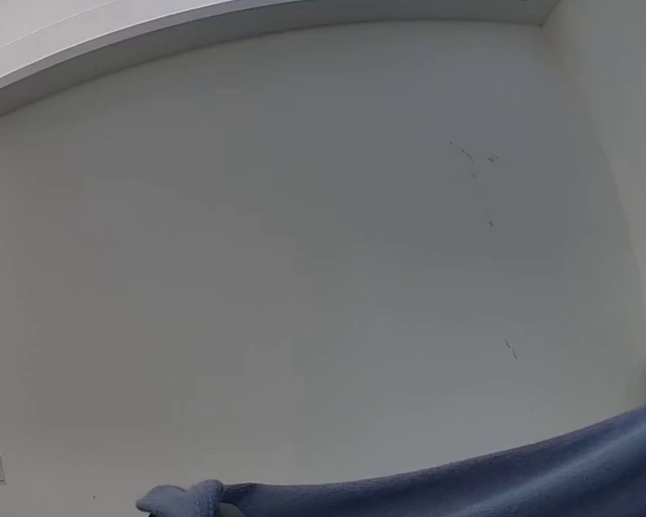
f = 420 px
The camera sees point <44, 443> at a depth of 40.0in.
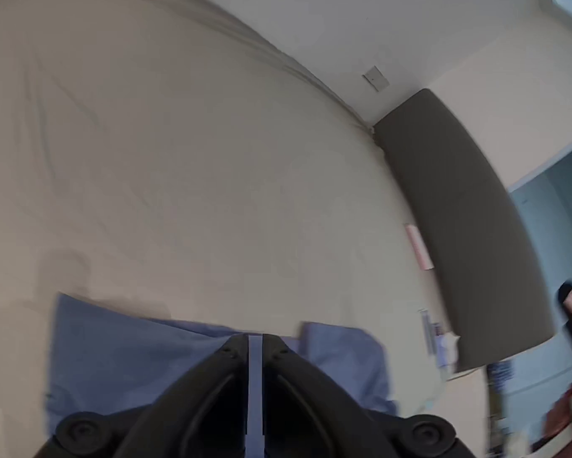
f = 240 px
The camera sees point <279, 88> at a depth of 26.2in.
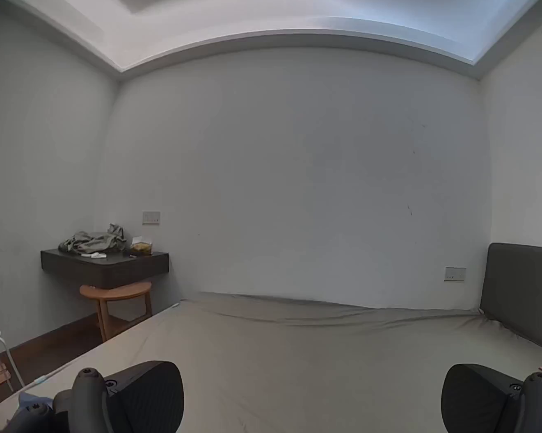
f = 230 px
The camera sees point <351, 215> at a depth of 53.5in.
